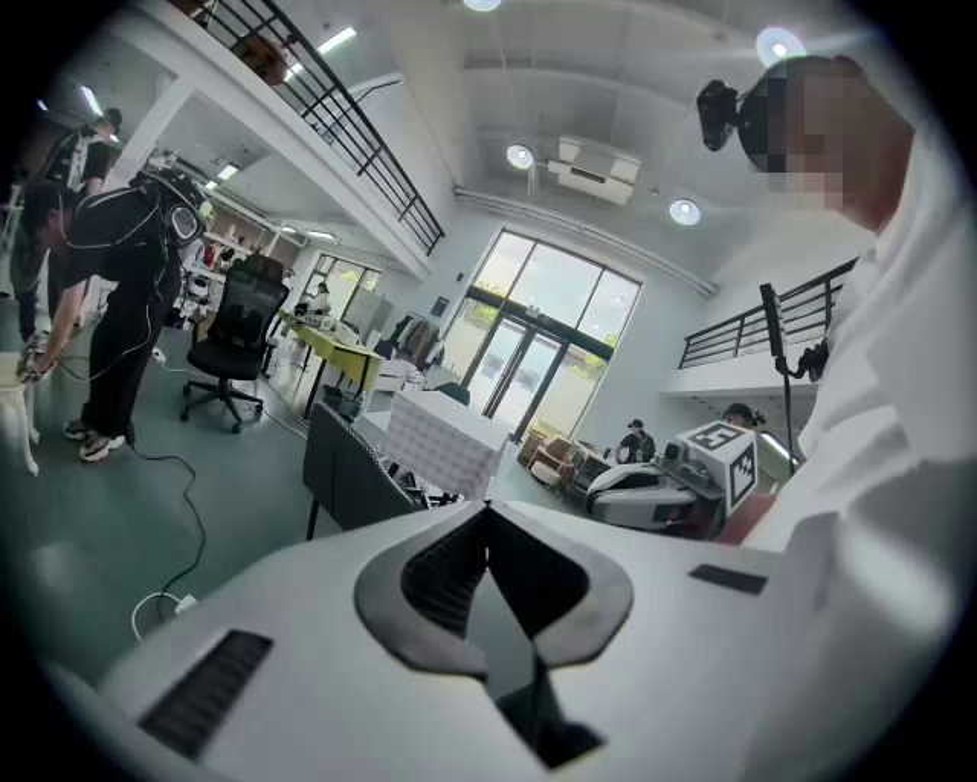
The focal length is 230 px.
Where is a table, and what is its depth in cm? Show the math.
Location: (443, 443)
Edge pixels: (391, 413), (495, 471)
Span in pixels = √((495 - 391)² + (471 - 413)²) = 119 px
Real span ≈ 69.6 cm
Distance = focal length · real span / span in pixels = 230 · 69.6 / 119 = 134.5 cm
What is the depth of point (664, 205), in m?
3.31
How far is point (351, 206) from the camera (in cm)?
268.3
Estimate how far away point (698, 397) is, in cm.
386.6
